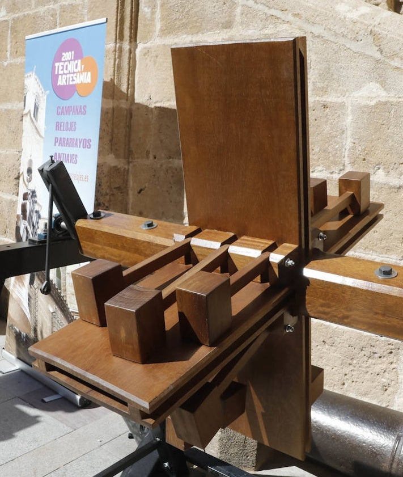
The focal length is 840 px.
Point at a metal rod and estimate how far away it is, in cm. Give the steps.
Location: (49, 238)
Edge pixels: (45, 294), (51, 184)
Span in the image = sqrt((51 - 45)^2 + (294 - 184)^2) = 110 px
Actual span ≈ 30.6 cm
Depth = focal length * actual span / span in the image = 840 * 30.6 / 110 = 233.7 cm
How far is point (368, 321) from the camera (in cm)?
190.7
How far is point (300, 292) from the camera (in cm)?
199.7
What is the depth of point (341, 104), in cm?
361.5
